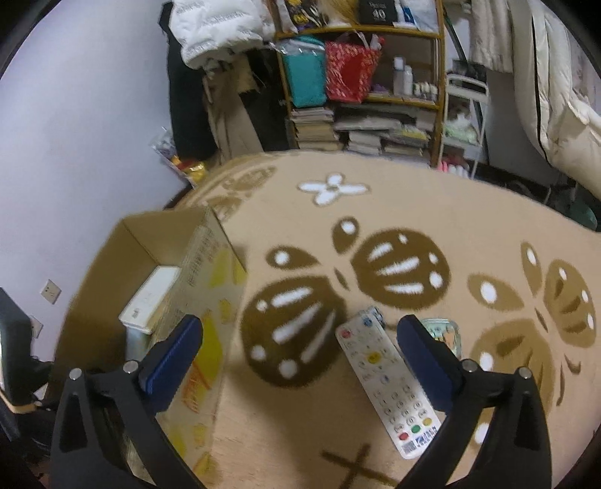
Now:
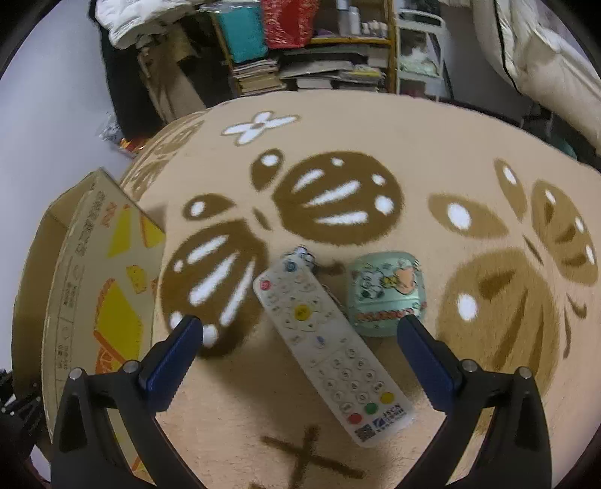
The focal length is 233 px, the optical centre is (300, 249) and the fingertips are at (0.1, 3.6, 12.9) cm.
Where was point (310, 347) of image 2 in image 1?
[377, 382]
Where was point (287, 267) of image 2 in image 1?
[365, 323]
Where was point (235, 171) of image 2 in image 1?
[317, 231]
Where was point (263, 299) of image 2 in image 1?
[343, 345]
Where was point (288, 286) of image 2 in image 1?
[365, 337]
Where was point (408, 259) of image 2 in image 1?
[452, 325]
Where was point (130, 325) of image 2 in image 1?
[215, 351]
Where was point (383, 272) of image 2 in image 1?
[435, 333]
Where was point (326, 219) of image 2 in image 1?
[393, 286]
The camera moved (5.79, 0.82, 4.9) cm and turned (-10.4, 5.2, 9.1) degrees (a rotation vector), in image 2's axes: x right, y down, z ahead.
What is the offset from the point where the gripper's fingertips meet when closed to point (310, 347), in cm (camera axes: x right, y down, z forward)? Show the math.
In image 1: (377, 382)
Lens distortion: too large to triangulate
Depth by eye ~ 14.0 cm
Right of the camera ~ 0.6 cm
Down from the camera ~ 6.2 cm
From the fingertips = (right, down, depth) - fingertips = (0.6, 6.2, 14.0) - (0.1, 3.6, 12.9) = (0.5, 2.6, 1.1) cm
If I closed now, would that point be between the fingertips? no
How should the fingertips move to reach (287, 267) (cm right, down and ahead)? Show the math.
In image 1: (365, 323)
Lens distortion: too large to triangulate
Depth by eye ~ 17.1 cm
Right of the camera = (x - centre x) * depth / focal length = (287 - 300) * 17.1 / 233 = -1.0 cm
Down from the camera = (y - centre y) * depth / focal length = (267 - 249) * 17.1 / 233 = 1.3 cm
From the fingertips = (right, down, depth) - fingertips = (-1.0, 1.3, 17.1) - (0.1, 3.6, 12.9) = (-1.1, -2.3, 4.2) cm
If I closed now, would that point be between the fingertips? no
